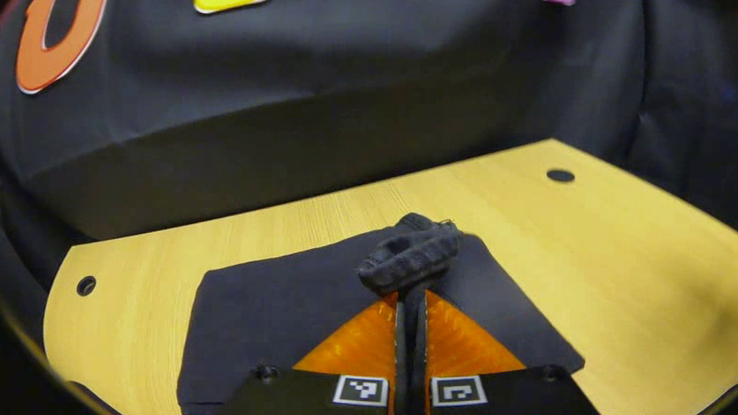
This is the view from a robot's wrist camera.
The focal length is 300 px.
> From where this photo was taken, how far away is the surface at x=506, y=121 in centimeters? Number only.
50.8
> Could you work out the distance between the surface at x=184, y=66 and the surface at x=577, y=50 in centimeters? Number only.
71.7
> Which lies at a shorter distance from the camera: the surface at x=292, y=36 or the surface at x=330, y=355?
surface at x=330, y=355
